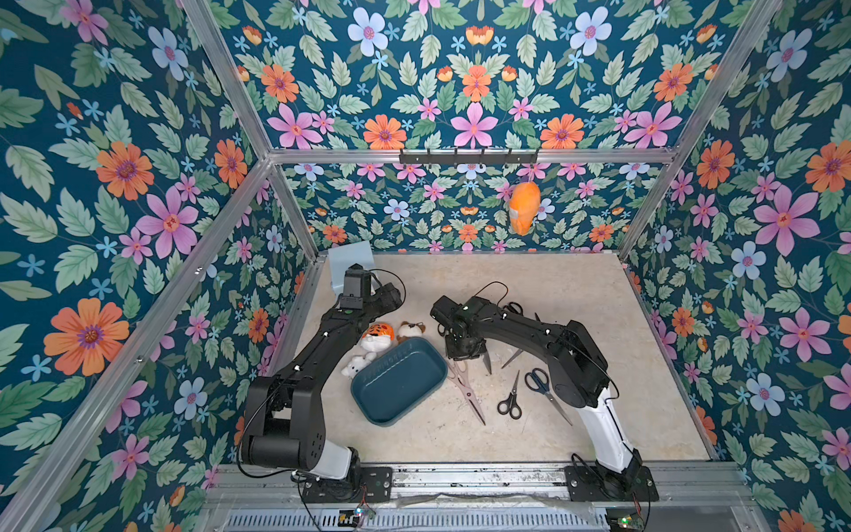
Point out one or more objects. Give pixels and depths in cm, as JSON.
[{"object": "teal storage box", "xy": [390, 386], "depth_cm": 90.8}, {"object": "small black scissors bottom", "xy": [511, 405], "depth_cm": 86.6}, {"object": "brown white plush toy", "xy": [407, 330], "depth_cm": 98.5}]
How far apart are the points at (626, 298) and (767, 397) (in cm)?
45.4
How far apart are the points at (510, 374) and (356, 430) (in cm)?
44.3
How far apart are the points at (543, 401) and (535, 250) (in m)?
0.592
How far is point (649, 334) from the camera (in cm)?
103.1
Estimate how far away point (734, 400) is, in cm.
79.2
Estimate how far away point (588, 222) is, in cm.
116.8
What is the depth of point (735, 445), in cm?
78.5
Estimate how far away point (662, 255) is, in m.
1.049
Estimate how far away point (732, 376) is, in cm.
80.1
